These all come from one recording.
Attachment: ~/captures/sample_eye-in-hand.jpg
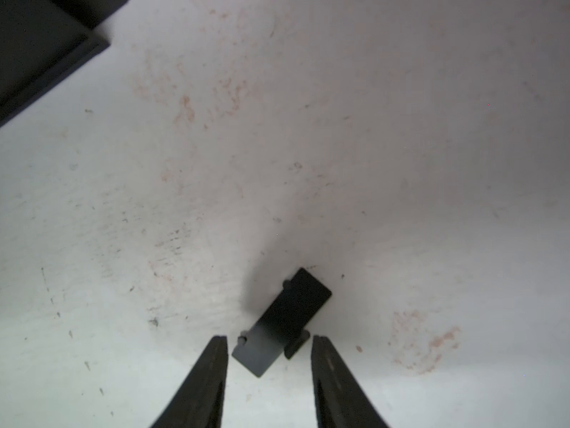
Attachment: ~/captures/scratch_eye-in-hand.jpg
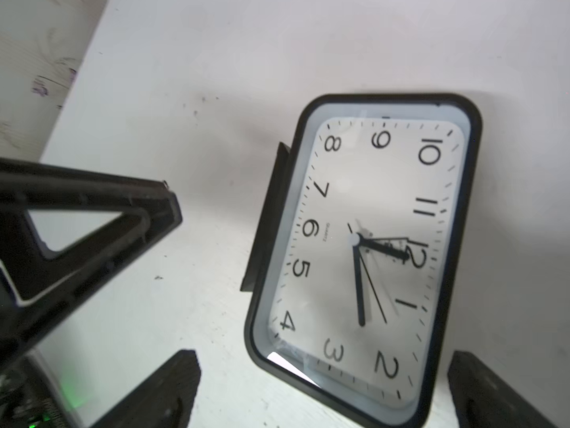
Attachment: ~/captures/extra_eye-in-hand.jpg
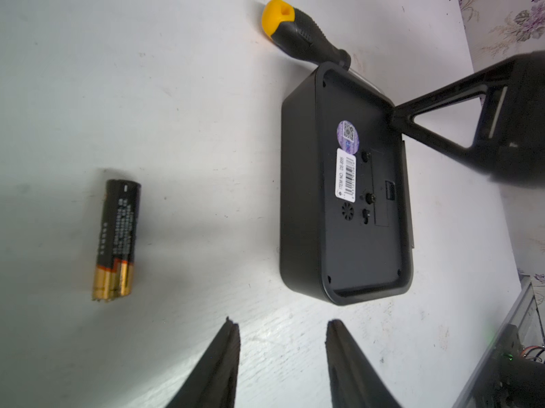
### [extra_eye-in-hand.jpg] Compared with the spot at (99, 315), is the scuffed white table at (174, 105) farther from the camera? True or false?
true

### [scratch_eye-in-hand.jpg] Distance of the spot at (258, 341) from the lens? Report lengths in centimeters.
15.6 centimetres

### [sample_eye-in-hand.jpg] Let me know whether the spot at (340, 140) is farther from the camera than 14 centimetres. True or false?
false

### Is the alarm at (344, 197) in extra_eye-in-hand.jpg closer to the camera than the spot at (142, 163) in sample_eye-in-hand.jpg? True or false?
false

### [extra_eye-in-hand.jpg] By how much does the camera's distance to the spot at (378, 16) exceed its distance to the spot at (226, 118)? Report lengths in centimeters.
12.6 centimetres

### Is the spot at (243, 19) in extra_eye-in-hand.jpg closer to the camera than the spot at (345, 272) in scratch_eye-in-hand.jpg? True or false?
false

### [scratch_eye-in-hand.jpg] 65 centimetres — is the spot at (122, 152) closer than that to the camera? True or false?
true

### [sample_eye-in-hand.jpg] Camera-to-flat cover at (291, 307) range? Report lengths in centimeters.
10.9 centimetres

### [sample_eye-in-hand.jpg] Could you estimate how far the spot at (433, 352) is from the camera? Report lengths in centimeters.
10.9 centimetres

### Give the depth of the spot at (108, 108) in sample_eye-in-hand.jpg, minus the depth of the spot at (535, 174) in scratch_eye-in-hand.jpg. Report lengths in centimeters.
-2.3 centimetres

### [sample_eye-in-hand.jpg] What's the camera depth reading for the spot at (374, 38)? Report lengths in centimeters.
9.1 centimetres

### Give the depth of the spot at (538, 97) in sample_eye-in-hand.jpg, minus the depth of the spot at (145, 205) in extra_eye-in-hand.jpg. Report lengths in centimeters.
-3.1 centimetres

